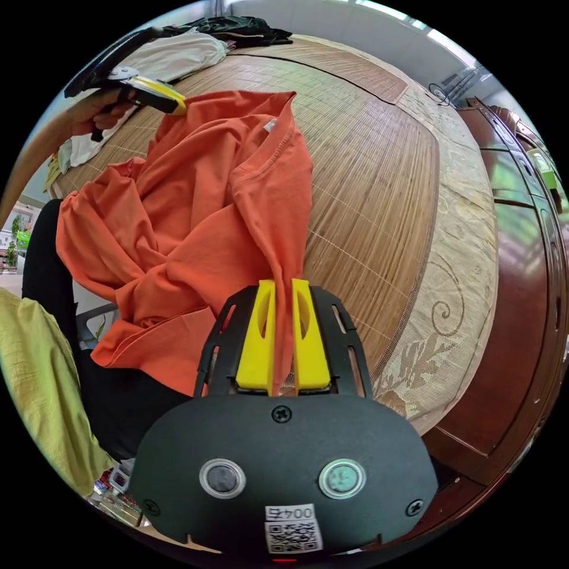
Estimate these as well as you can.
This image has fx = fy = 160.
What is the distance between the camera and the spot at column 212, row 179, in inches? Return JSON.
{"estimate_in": 7.1}

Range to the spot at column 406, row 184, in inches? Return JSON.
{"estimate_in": 9.4}

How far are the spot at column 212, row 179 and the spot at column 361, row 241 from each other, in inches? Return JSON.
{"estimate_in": 9.1}

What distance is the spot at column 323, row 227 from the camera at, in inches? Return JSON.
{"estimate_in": 8.7}

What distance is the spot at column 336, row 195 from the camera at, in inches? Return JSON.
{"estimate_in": 8.8}

